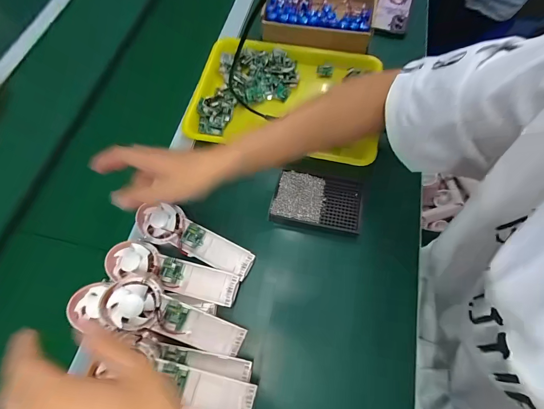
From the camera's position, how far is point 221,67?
21.98 inches

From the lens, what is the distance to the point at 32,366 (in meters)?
0.188

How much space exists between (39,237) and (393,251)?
0.595 metres

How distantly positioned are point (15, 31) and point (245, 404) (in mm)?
1584

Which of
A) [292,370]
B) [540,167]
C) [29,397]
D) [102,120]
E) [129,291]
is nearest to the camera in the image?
[29,397]

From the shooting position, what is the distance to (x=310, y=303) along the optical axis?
1.756ft

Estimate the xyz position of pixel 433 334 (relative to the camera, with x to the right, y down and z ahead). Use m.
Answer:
(0.252, 0.201, 0.438)

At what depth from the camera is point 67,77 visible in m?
0.735

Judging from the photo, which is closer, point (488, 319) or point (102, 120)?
point (488, 319)

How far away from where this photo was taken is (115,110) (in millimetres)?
774

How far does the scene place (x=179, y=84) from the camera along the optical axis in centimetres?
76.8

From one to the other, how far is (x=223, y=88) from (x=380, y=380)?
1.903 feet

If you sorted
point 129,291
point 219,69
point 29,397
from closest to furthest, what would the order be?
1. point 29,397
2. point 129,291
3. point 219,69

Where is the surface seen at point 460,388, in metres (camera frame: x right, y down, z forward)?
(0.217, 0.211, 0.325)

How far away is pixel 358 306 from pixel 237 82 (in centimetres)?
48.3

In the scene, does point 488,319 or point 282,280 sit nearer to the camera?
point 488,319

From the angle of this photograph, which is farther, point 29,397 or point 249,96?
point 249,96

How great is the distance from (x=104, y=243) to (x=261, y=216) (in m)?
0.280

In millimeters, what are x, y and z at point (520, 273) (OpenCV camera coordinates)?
(181, 50, 206)

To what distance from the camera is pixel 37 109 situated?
0.763 meters

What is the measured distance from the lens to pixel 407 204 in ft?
1.543

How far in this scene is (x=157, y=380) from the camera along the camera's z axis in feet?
0.654

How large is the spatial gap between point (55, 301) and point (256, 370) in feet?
1.149
